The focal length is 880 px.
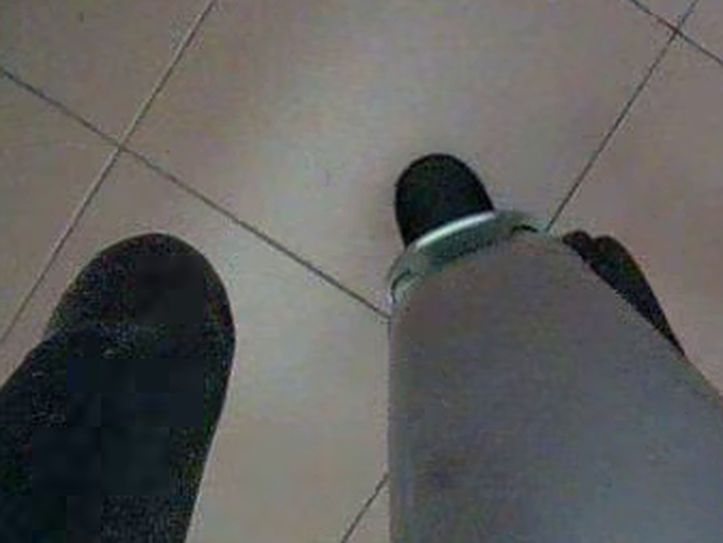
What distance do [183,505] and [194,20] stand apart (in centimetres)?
57.7

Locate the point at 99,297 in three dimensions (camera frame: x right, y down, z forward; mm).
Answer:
(-25, 2, 87)

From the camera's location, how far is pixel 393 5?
61.4cm

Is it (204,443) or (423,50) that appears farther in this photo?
(423,50)

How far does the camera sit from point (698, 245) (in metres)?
0.623

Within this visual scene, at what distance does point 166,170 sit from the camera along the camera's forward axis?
0.639 meters

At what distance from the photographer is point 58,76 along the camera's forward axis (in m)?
0.636

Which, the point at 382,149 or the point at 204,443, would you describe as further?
the point at 382,149

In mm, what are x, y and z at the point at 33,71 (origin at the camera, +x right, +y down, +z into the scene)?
(-232, -142, 638)

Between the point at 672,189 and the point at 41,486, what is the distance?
2.044ft

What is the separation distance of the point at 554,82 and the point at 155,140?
0.293 meters

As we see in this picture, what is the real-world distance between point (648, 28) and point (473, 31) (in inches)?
5.02

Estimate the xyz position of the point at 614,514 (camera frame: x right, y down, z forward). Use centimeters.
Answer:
(3.6, 3.5, 12.1)

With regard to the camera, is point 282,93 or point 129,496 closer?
point 129,496

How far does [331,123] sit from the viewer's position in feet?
2.054

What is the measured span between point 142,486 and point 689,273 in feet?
1.999

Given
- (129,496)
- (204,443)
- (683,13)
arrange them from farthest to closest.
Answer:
(683,13)
(204,443)
(129,496)

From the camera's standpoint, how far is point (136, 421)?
0.076 meters

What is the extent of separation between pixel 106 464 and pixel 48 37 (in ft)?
2.033

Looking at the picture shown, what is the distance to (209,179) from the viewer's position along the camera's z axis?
0.641m

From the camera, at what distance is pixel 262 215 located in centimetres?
64.1

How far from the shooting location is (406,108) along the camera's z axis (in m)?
0.627

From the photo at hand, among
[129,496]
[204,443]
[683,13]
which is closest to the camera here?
[129,496]
